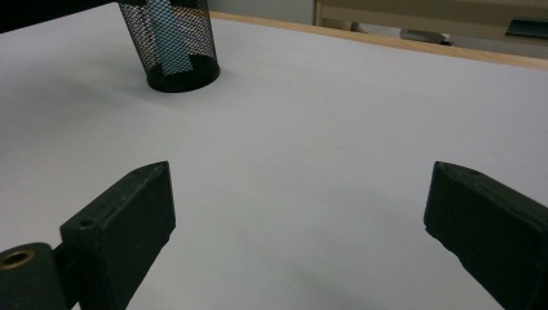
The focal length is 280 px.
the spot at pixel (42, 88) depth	31.5 cm
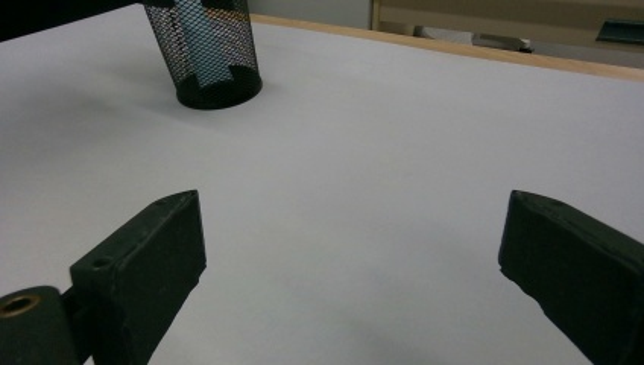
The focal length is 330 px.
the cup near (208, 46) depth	26.5 cm
